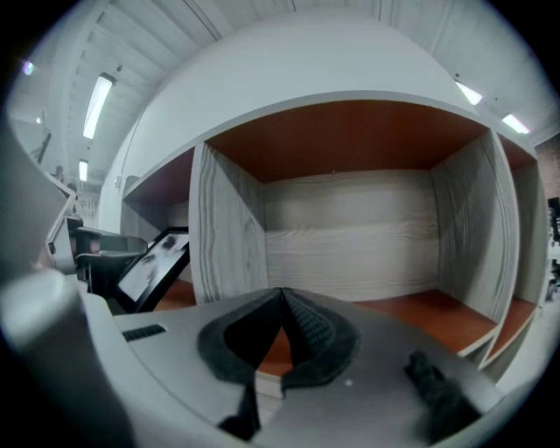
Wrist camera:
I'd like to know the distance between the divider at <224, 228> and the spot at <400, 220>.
I get 23.8 centimetres.
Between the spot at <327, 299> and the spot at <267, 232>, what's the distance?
roughly 15.3 centimetres
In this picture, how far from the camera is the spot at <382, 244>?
About 16.7 centimetres.
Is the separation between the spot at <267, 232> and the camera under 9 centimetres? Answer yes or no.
no
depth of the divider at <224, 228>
Looks like 12.5 centimetres.
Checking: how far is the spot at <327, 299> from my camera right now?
Around 8.4 centimetres.
